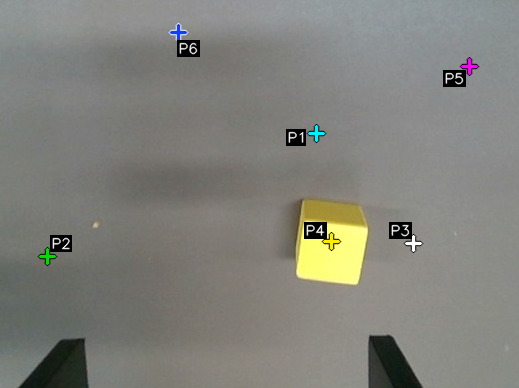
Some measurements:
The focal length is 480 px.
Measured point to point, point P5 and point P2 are 40.0 cm apart.
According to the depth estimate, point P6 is 36.9 cm from the camera.
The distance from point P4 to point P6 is 20.2 cm.
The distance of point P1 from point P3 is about 13.1 cm.
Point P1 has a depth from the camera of 39.1 cm.
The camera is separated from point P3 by 42.0 cm.
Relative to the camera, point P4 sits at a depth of 37.3 cm.
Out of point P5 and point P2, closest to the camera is point P5.
